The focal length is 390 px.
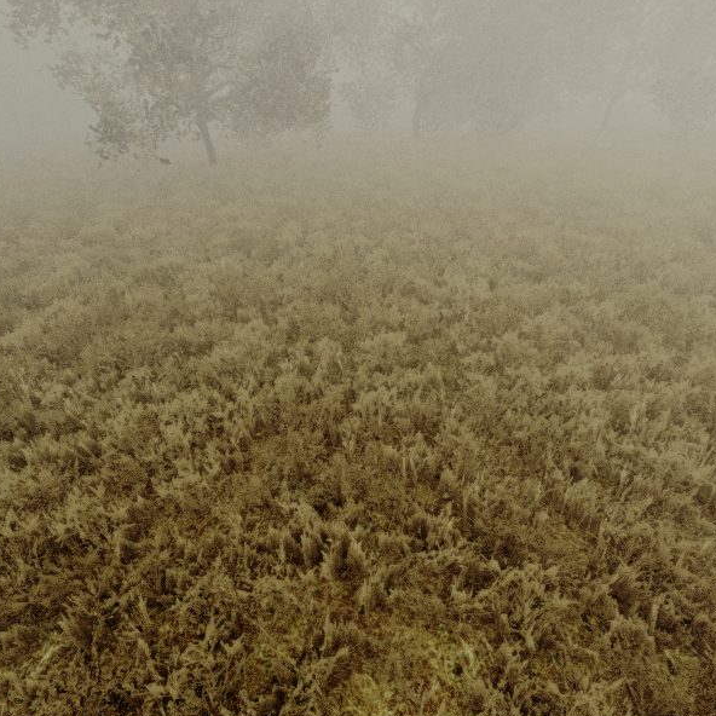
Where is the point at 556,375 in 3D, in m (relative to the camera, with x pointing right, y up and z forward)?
(2.42, -0.22, 4.74)

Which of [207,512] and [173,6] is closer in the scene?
[207,512]

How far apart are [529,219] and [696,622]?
957 cm

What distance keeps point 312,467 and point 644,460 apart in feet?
10.9

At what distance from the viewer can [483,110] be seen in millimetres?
22848

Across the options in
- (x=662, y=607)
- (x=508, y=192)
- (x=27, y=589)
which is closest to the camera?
(x=662, y=607)

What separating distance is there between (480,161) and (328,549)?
19.7m

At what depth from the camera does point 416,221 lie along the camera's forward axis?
11.5m

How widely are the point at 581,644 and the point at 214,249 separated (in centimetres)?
990

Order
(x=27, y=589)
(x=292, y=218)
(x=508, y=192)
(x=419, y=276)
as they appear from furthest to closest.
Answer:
(x=508, y=192) > (x=292, y=218) > (x=419, y=276) > (x=27, y=589)

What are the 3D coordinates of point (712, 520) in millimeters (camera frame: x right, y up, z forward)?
(3305, -1517, 3630)

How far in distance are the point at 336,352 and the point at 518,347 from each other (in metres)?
2.51

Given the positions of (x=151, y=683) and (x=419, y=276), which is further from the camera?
(x=419, y=276)

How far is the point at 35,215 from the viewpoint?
12464 mm

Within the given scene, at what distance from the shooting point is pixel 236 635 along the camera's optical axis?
2.87 metres

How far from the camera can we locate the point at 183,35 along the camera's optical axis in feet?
47.7

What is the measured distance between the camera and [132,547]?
11.2ft

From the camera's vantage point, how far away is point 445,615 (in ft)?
9.91

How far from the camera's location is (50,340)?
5783 mm

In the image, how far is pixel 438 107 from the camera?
2370 centimetres

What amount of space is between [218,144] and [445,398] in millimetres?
30533

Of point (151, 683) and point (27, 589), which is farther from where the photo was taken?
point (27, 589)
